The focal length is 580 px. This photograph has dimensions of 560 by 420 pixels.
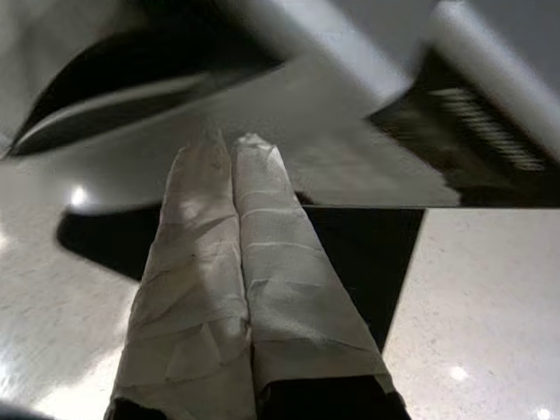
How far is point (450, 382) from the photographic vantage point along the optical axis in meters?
0.613

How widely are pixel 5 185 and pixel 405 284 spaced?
0.378 m

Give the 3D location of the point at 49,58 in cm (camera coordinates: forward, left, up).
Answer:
(35.3, 14.9, 9.9)

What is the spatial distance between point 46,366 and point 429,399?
378 mm

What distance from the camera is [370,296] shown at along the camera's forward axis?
1.770ft

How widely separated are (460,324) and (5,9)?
51.2 cm

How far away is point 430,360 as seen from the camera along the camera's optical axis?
59.3 centimetres

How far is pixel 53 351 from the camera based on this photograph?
363 millimetres

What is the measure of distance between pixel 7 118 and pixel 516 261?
562 mm

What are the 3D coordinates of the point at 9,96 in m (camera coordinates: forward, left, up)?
(0.340, 0.170, 0.072)

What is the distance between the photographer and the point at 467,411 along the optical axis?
24.73 inches

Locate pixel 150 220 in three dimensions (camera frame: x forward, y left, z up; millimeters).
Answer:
(405, 93, -7)

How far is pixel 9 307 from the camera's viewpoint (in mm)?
344

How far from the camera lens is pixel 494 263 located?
66.6 centimetres

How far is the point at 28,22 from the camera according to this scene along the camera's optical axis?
343 mm

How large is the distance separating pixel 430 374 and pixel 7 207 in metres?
0.430

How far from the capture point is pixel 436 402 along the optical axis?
0.598m
